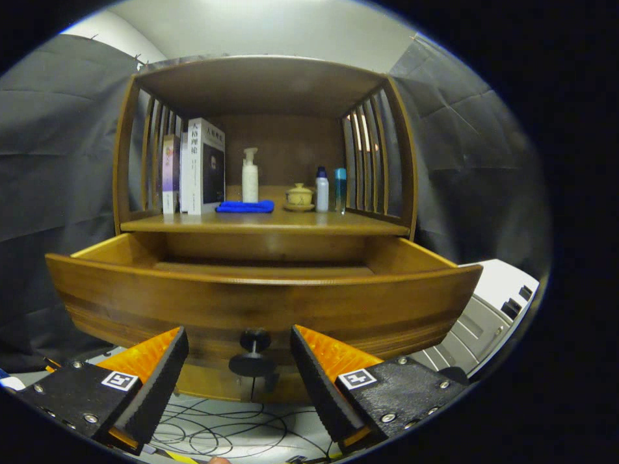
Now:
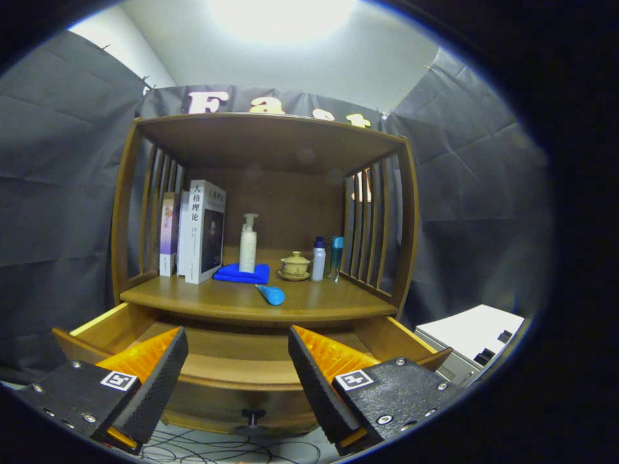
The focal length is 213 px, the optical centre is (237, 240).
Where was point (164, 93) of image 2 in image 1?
[158, 66]
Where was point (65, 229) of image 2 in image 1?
[71, 194]
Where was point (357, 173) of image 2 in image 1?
[352, 112]
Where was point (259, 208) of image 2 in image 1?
[259, 149]
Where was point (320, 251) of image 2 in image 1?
[323, 181]
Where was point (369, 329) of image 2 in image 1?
[382, 258]
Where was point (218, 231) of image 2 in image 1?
[219, 167]
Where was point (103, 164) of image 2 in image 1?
[103, 131]
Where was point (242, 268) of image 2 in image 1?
[245, 200]
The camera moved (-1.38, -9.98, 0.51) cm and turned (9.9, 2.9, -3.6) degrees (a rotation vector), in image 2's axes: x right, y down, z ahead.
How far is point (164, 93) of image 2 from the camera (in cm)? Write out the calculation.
Same point in image 1: (158, 66)
Lens distortion: too large to triangulate
Depth ≈ 106.1 cm
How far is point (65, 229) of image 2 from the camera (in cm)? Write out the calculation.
Same point in image 1: (71, 194)
Lens distortion: too large to triangulate
Depth ≈ 69.0 cm
